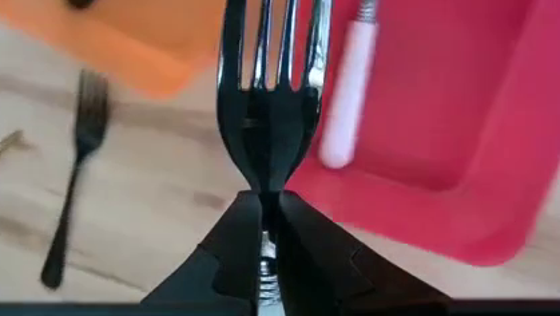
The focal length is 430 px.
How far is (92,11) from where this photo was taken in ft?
0.860

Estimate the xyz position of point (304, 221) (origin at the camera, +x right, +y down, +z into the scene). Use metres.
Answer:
(0.005, 0.013, 0.088)

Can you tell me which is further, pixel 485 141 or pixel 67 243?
pixel 67 243

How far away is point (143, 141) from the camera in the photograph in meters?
0.282

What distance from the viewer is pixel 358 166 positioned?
270mm

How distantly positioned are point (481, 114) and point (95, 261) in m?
0.274

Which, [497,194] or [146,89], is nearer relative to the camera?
[497,194]

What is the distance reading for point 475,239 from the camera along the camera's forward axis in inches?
8.53

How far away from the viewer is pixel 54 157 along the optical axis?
0.963 feet

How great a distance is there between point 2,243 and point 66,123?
0.117 m

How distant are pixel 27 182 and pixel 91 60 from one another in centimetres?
10.7

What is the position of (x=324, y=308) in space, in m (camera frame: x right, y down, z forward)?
(0.007, 0.024, 0.072)

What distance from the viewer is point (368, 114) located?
26.2 centimetres

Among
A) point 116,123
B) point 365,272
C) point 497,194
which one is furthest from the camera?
point 116,123

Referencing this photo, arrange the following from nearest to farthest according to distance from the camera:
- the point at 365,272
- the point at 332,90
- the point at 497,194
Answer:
1. the point at 365,272
2. the point at 497,194
3. the point at 332,90

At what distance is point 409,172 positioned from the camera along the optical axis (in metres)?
0.268

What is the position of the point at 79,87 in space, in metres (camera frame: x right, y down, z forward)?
(-0.135, -0.047, 0.277)

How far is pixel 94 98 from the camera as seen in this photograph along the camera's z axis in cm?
27.7

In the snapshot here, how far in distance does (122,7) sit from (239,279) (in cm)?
24.3

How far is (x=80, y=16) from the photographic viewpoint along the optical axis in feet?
0.866

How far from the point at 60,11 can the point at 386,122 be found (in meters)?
0.218

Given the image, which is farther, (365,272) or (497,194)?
(497,194)

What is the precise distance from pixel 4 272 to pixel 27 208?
0.207 ft
